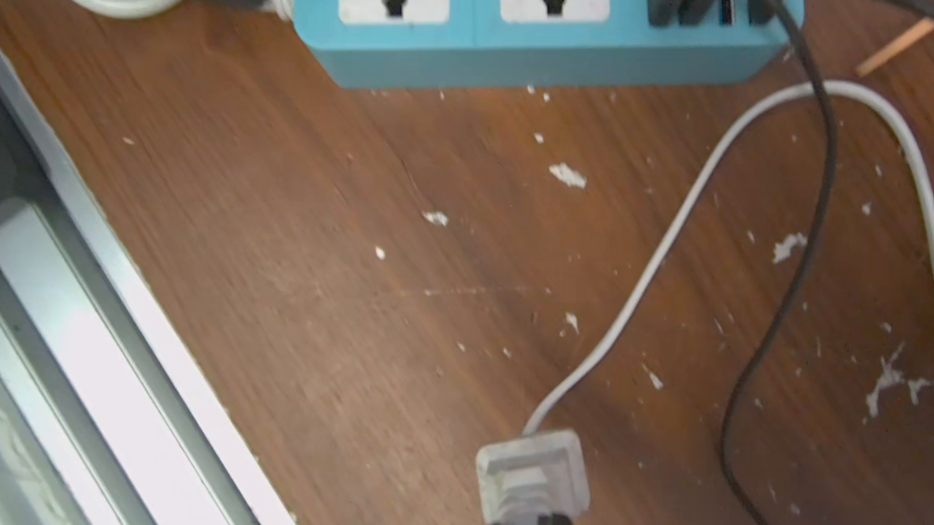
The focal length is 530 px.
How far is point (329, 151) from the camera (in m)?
0.190
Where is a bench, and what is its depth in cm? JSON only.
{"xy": [301, 263], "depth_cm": 18.8}
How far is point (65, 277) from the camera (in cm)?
18.9
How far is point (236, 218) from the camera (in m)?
0.189
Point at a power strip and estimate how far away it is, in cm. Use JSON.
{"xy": [547, 59], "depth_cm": 16.8}
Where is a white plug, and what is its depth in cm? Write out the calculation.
Position in the image: (532, 467)
Edge pixels: (480, 485), (585, 471)
Size in pixels = sqrt((585 - 480)^2 + (485 - 471)^2) = 106 px
Actual size ≈ 2.2 cm
Distance = focal length * actual size / size in pixels = 530 * 2.2 / 106 = 11.0 cm
